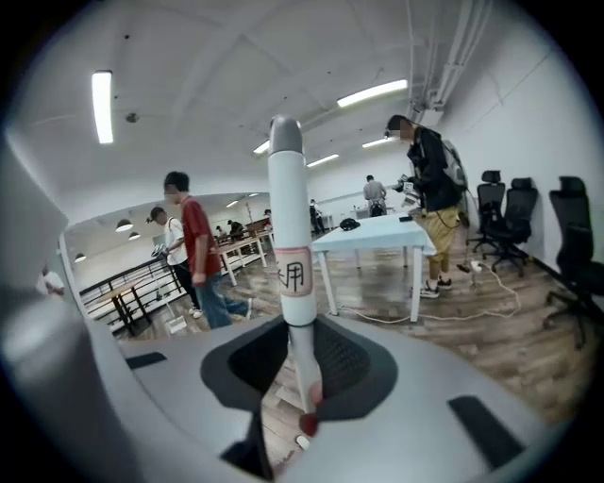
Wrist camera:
**Question:** Out of the pole @ column 291, row 236 and point column 370, row 200, which is closer in?
**Answer:** The pole @ column 291, row 236.

**Question:** Which is nearer to the camera, would you say: point column 317, row 154 or point column 241, row 149?
**Answer:** Point column 241, row 149.

**Question:** Would you say point column 342, row 298 lies more than 4 m from where the camera is?
**Answer:** No.

